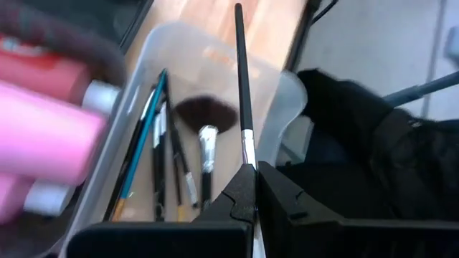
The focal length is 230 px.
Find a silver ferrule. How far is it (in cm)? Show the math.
Pixel: (209, 131)
Edges: (208, 125), (208, 172)
Apparent size = 172 - 125 = 47 px
Physical size ≈ 4.7 cm
Distance from the camera = focal length * physical size / apparent size = 230 * 4.7 / 47 = 23.0 cm
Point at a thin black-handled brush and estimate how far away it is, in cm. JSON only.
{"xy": [158, 170], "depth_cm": 22.3}
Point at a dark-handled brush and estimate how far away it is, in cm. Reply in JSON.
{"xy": [208, 115], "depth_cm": 23.8}
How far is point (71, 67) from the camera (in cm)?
16.8
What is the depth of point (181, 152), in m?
0.234
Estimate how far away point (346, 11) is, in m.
1.598
